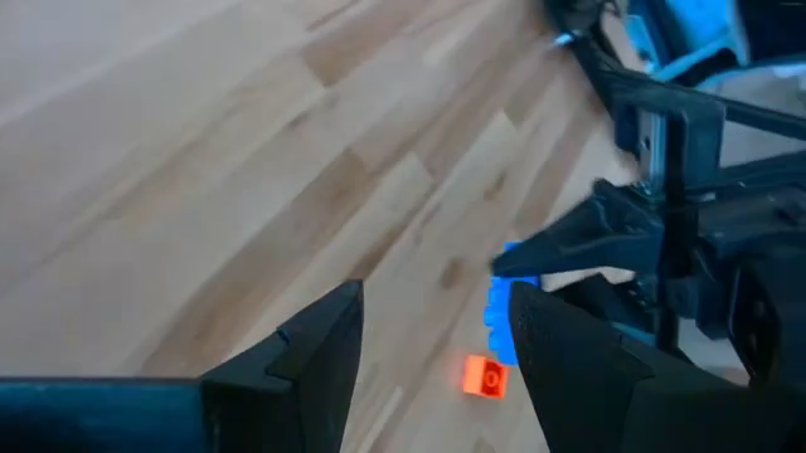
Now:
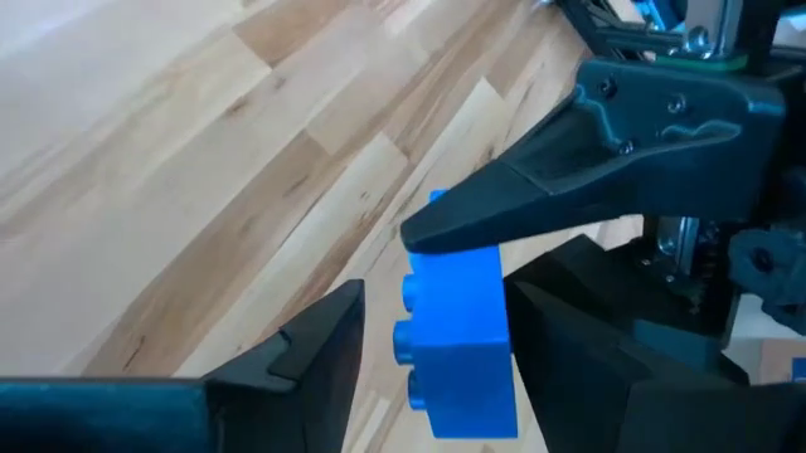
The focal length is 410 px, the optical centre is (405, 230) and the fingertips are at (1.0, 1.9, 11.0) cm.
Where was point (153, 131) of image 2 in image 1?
[227, 137]
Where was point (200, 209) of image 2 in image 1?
[260, 210]
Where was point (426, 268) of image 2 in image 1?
[500, 285]
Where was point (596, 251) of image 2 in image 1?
[605, 283]
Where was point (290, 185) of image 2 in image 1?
[333, 195]
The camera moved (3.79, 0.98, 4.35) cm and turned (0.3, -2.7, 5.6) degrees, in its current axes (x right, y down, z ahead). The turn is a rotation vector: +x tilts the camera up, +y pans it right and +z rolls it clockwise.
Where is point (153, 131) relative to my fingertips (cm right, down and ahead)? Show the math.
Match in image 1: (227, 137)
Lens distortion: small
Without the rotation = (227, 137) rotated by (-0.3, 2.7, -5.6) degrees = (242, 158)
Disparity in x = 242 - 153 = 89 px
Pixels from centre = 242 - 405 = -163 px
Depth = (focal length * move right - pixels from centre * move ahead) / disparity = (410 * 3.79 - (-163) * 4.35) / 89 = (1553.9 - (-709.05)) / 89 = 2262.95 / 89 = 25.4 cm
Right of the camera ≈ -15.9 cm
Down from the camera ≈ -6.2 cm
Offset = (right, down, depth) - fingertips = (-15.9, -6.2, 25.4) - (1.0, 1.9, 11.0) = (-16.9, -8.1, 14.4) cm
Is that point where the fingertips would close? no
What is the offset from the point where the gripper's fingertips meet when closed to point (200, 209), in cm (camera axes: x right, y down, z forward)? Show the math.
Match in image 1: (260, 210)
Lens distortion: small
Without the rotation = (260, 210) rotated by (-0.3, 2.7, -5.6) degrees = (280, 226)
Disparity in x = 280 - 200 = 80 px
Pixels from centre = 280 - 405 = -125 px
Depth = (focal length * move right - pixels from centre * move ahead) / disparity = (410 * 3.79 - (-125) * 4.35) / 80 = (1553.9 - (-543.75)) / 80 = 2097.65 / 80 = 26.2 cm
Right of the camera ≈ -13.3 cm
Down from the camera ≈ -1.3 cm
Offset = (right, down, depth) - fingertips = (-13.3, -1.3, 26.2) - (1.0, 1.9, 11.0) = (-14.3, -3.2, 15.2) cm
Is that point where the fingertips would close? no
